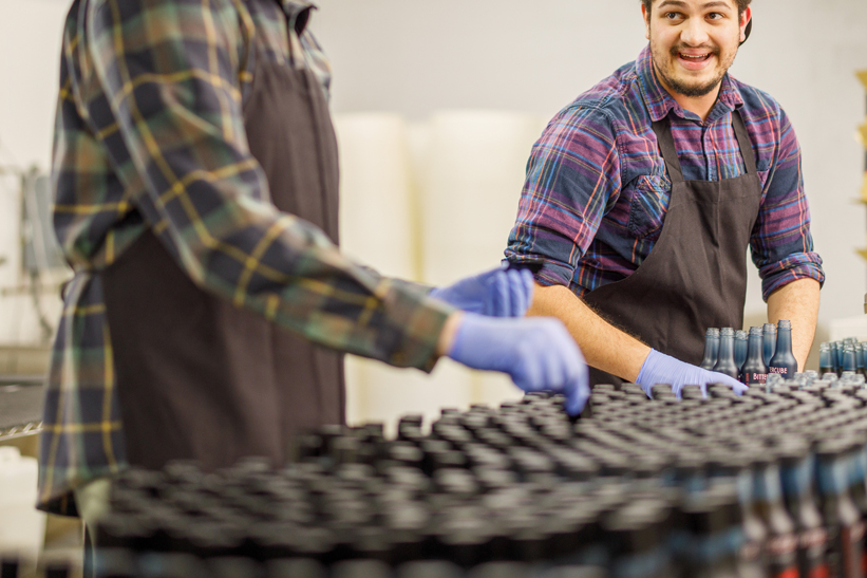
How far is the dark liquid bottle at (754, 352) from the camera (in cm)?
219.5
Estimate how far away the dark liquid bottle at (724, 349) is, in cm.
220.7
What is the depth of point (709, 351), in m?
2.227
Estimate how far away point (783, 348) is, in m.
2.221
